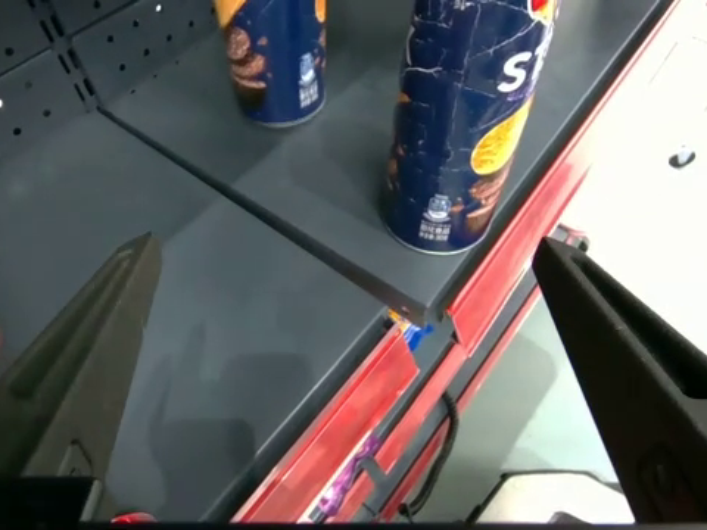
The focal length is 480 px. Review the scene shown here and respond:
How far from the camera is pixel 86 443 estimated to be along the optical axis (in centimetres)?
7.8

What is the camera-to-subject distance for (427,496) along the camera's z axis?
3.231 ft

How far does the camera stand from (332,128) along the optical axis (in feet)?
1.145

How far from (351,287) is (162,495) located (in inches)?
5.43

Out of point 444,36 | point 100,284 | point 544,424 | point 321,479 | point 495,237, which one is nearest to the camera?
point 100,284

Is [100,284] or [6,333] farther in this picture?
[6,333]

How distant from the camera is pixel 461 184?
248 millimetres

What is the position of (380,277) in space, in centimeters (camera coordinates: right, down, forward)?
(1.5, 0.8, 27.9)

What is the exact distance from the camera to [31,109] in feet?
1.073

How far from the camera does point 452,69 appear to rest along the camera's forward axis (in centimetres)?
20.1

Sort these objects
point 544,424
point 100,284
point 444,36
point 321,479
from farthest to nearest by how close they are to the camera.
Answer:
point 544,424 > point 321,479 > point 444,36 > point 100,284

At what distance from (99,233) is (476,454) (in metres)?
0.975

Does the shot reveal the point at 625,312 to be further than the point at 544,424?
No

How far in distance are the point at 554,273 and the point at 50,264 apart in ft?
0.900

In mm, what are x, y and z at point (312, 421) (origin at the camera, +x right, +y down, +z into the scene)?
(-20, 75, 231)

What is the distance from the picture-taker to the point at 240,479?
213 millimetres

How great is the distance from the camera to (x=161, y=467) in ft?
0.703

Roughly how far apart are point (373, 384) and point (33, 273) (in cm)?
20.7

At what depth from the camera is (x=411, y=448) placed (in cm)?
98.7

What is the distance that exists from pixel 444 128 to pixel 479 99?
0.067 feet

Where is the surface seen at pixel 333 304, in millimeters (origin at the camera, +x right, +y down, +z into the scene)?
(-12, 22, 267)

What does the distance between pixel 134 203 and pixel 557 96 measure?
0.307 metres
